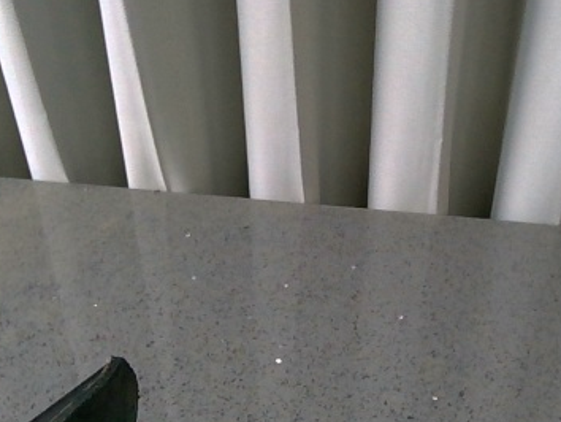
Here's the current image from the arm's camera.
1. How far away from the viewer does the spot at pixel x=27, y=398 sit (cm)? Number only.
44
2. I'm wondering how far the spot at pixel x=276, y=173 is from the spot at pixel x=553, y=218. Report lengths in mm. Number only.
294
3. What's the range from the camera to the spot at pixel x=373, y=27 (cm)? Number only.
61
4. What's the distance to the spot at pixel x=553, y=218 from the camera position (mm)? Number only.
639
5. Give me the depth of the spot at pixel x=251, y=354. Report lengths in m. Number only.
0.47
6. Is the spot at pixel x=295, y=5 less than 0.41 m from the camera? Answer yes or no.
No
